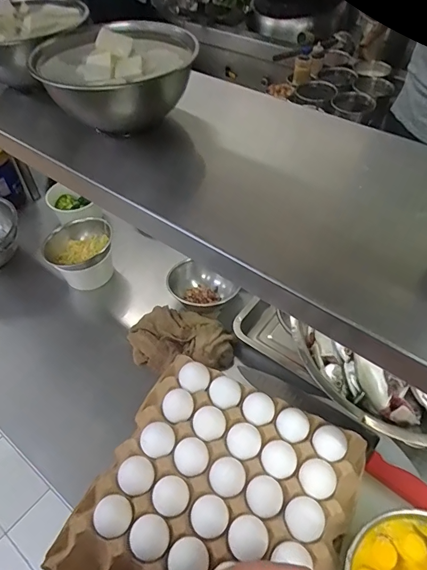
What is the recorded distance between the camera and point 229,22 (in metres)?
2.239

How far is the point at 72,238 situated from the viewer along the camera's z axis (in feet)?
3.039

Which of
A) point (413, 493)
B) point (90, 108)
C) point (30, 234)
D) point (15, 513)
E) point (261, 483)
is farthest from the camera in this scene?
point (15, 513)

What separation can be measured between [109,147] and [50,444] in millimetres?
689

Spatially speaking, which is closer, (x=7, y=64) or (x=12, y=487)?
(x=7, y=64)

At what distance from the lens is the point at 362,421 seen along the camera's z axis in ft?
1.829

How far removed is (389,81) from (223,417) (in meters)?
1.643

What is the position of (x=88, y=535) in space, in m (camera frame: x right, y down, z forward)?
(-0.138, 0.277, 0.447)

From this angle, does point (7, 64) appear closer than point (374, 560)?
No

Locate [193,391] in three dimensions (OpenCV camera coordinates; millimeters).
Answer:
(-27, 145, 550)

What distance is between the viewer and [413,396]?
66.6 cm

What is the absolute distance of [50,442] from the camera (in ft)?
2.919

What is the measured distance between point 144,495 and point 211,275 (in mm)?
502

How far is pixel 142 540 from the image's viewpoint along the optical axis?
437 mm

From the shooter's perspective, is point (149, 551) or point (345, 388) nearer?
point (149, 551)

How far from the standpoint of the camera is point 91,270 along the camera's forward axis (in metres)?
0.899

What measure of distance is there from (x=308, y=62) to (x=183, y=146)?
4.427 ft

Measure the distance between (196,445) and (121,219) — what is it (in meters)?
0.697

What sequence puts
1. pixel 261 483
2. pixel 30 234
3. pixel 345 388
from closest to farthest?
pixel 261 483 → pixel 345 388 → pixel 30 234

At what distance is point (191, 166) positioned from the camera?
547 millimetres

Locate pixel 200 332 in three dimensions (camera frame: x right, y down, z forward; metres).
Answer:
(-0.025, 0.093, 0.802)

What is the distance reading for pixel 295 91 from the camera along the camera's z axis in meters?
1.577

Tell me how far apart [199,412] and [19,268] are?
2.391 feet
